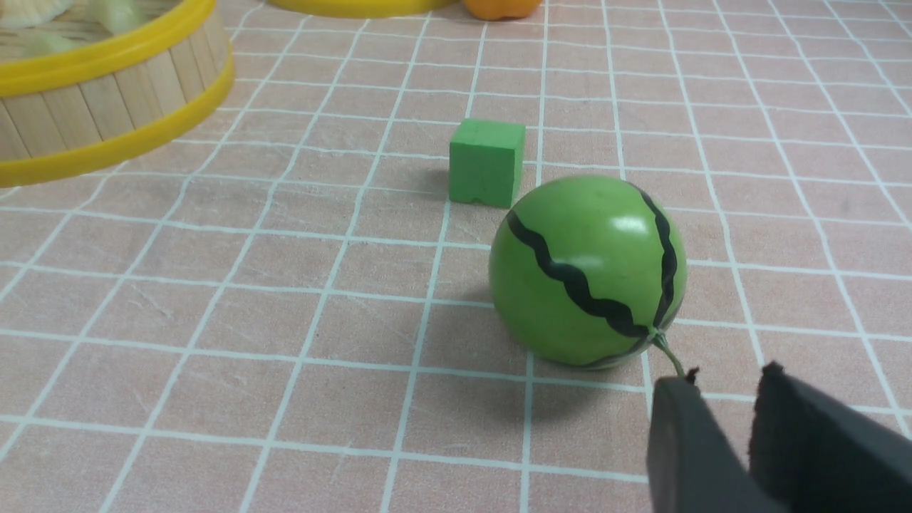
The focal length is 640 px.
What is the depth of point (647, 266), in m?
0.225
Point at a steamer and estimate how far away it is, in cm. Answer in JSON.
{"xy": [92, 99], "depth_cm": 35.9}
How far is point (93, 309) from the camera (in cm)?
29.7
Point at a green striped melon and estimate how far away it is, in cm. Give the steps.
Pixel: (588, 271)
Opposite edges: (489, 267), (688, 277)
Size in pixels = √((688 − 489)² + (277 − 267)²) = 199 px
Physical size ≈ 7.4 cm
Depth = focal length × physical size ÷ size in pixels = 640 × 7.4 ÷ 199 = 23.8 cm
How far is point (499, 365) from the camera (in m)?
0.275
